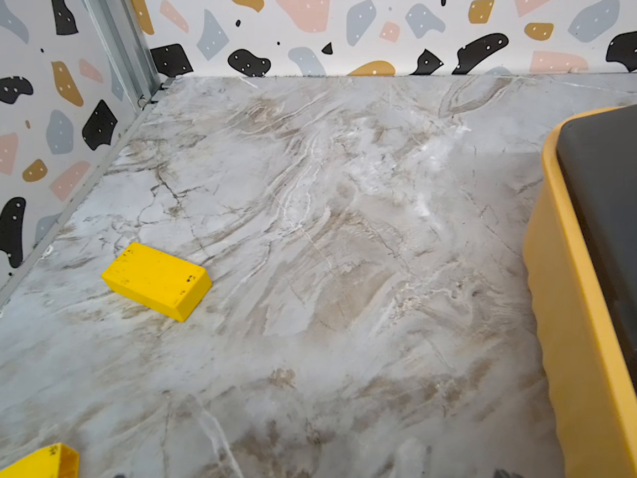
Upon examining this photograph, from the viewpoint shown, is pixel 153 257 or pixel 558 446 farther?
pixel 153 257

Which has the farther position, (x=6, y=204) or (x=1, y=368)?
(x=6, y=204)

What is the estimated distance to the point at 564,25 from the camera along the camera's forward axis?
396 millimetres

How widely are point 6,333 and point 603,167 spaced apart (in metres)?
0.321

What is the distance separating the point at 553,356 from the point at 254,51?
41.4cm

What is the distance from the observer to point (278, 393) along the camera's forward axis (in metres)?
0.180

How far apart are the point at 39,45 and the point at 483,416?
1.470 feet

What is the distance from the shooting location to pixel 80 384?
191mm

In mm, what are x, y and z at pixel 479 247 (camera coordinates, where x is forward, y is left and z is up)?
(237, -101, -7)

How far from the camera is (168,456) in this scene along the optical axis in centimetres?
16.2

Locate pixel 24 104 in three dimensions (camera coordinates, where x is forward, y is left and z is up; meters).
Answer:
(0.337, 0.259, 0.109)

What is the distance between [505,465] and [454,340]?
59mm

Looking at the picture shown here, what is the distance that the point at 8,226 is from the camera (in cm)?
31.6

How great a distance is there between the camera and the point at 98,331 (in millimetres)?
215

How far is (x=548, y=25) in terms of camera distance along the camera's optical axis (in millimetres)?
397

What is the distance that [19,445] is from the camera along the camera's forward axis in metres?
0.169

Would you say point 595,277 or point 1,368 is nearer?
point 595,277

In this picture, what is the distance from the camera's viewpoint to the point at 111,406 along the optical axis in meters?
0.181

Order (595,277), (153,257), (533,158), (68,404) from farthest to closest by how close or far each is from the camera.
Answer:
(533,158) → (153,257) → (68,404) → (595,277)

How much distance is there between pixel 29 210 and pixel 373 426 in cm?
34.9

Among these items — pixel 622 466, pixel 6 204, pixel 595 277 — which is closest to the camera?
pixel 622 466

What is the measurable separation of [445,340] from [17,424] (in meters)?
0.222

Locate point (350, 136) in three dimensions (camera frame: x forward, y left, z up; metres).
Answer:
(0.339, -0.027, 0.081)
